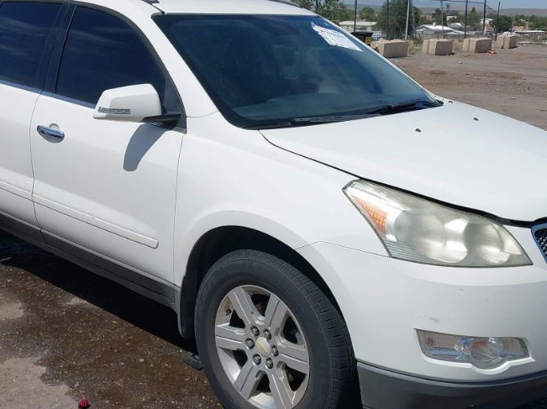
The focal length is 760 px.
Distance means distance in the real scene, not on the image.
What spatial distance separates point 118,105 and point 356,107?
3.97 feet

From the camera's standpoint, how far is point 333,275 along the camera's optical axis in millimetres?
2847

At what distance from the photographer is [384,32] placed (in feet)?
127

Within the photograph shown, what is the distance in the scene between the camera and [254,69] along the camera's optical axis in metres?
3.83

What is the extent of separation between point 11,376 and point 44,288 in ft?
4.19

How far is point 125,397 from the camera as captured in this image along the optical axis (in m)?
3.71

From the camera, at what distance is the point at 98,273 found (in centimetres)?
418

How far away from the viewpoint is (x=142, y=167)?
11.9 ft

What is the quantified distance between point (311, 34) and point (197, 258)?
1.63 m

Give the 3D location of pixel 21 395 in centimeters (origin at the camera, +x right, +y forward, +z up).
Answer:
(-123, 369, -93)

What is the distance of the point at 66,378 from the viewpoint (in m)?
3.89

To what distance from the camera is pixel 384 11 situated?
38.6 meters

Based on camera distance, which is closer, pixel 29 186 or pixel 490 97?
pixel 29 186

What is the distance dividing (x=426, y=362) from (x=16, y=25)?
11.0 ft

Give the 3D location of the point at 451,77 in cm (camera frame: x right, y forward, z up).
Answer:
(509, 2186, 363)

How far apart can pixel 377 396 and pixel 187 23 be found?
2136 millimetres

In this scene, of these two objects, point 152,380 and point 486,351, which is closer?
point 486,351

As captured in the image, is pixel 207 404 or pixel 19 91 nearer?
pixel 207 404

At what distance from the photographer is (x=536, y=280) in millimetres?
2764

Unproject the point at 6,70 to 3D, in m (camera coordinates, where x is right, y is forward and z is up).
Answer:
(-1.63, 4.61, 0.82)

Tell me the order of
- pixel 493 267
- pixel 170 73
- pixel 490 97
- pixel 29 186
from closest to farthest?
pixel 493 267
pixel 170 73
pixel 29 186
pixel 490 97

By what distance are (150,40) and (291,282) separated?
1.53m

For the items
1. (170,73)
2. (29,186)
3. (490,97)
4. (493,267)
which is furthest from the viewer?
(490,97)
